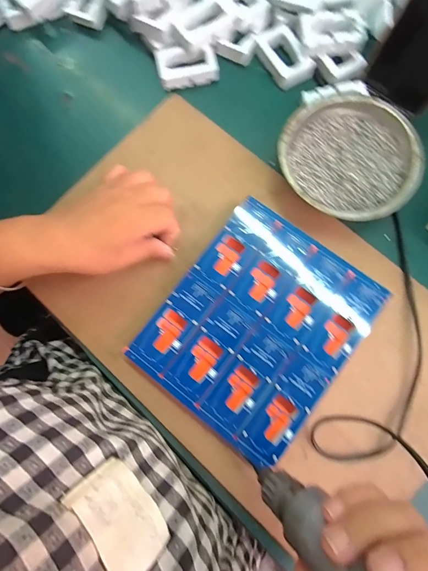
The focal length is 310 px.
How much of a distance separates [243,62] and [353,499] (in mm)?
416

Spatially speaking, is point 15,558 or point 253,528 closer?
point 15,558

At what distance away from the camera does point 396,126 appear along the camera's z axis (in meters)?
0.293

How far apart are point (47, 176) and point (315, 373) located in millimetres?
434

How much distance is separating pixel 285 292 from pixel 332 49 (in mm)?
267

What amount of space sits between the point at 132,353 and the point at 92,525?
132 millimetres

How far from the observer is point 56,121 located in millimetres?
395

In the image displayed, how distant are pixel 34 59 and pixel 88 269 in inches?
11.63

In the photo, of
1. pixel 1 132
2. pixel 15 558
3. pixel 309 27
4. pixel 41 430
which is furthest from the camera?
pixel 1 132

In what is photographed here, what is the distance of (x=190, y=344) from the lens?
10.86 inches

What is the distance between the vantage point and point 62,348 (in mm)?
349

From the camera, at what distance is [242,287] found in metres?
0.283

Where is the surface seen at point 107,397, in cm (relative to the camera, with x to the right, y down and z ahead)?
(-9.7, 10.2, 27.8)

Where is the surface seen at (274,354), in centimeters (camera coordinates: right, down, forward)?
(5.4, 6.1, 27.2)

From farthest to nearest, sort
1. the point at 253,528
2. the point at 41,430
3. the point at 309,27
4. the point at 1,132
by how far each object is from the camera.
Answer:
the point at 1,132 → the point at 309,27 → the point at 253,528 → the point at 41,430

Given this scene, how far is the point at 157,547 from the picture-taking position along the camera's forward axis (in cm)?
17.5

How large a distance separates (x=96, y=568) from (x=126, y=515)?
26 millimetres

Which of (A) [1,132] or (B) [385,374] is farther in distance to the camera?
(A) [1,132]

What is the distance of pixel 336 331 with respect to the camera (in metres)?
0.273

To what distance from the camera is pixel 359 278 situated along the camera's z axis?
0.281 meters

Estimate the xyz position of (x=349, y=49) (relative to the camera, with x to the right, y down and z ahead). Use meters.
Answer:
(0.145, -0.253, 0.327)

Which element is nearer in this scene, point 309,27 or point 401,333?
point 401,333

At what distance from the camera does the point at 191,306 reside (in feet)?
0.924
